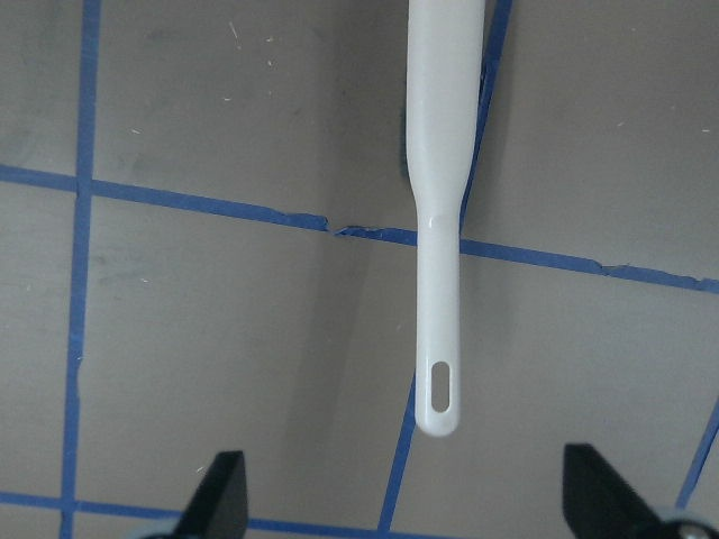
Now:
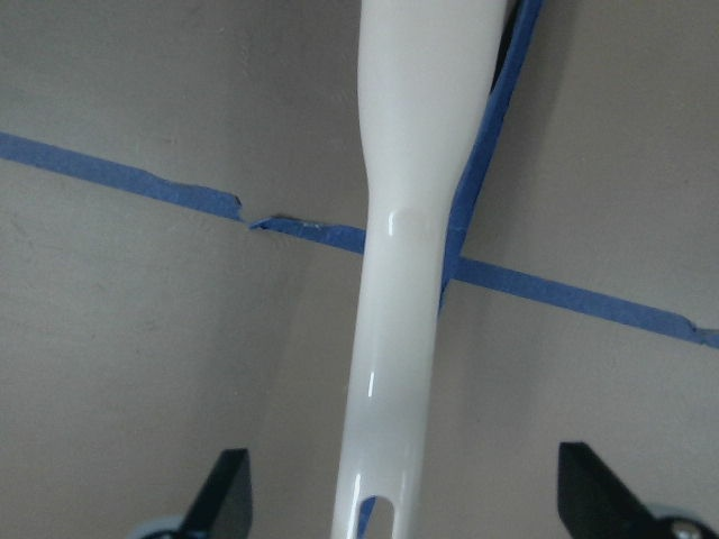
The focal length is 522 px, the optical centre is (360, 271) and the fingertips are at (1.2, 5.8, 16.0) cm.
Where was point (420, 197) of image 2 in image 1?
[445, 209]
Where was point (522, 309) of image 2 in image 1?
[500, 266]
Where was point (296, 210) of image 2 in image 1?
[361, 221]
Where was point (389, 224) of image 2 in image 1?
[430, 225]
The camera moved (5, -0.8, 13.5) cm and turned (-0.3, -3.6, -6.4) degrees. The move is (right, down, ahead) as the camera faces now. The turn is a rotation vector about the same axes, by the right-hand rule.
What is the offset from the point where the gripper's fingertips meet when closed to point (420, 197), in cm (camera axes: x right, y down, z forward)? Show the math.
In image 1: (445, 209)
Lens distortion: small
Without the rotation = (445, 209) rotated by (0.3, 3.6, 6.4) degrees = (486, 217)
Parallax in x = 486 - 420 = 66 px
Pixels from centre = 486 - 360 = 126 px
Depth = (focal length * move right - pixels from centre * move ahead) / parallax = (522 * 5 - 126 * 13.5) / 66 = (2610 - 1701) / 66 = 909 / 66 = 13.8 cm
Right of the camera = (x - centre x) * depth / focal length = (420 - 360) * 13.8 / 522 = 1.6 cm
Down from the camera = (y - centre y) * depth / focal length = (197 - 271) * 13.8 / 522 = -2.0 cm
Offset = (right, down, depth) - fingertips = (1.6, -2.0, 13.8) - (1.2, 5.8, 16.0) = (0.4, -7.8, -2.2) cm
Between the fingers? no
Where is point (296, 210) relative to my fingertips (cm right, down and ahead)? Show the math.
In image 1: (361, 221)
Lens distortion: small
Without the rotation = (361, 221) rotated by (0.3, 3.6, 6.4) degrees = (400, 220)
Parallax in x = 400 - 296 = 104 px
Pixels from centre = 400 - 360 = 40 px
Depth = (focal length * move right - pixels from centre * move ahead) / parallax = (522 * 5 - 40 * 13.5) / 104 = (2610 - 540) / 104 = 2070 / 104 = 19.9 cm
Right of the camera = (x - centre x) * depth / focal length = (296 - 360) * 19.9 / 522 = -2.4 cm
Down from the camera = (y - centre y) * depth / focal length = (210 - 271) * 19.9 / 522 = -2.3 cm
Offset = (right, down, depth) - fingertips = (-2.4, -2.3, 19.9) - (1.2, 5.8, 16.0) = (-3.6, -8.1, 3.9) cm
Between the fingers? no
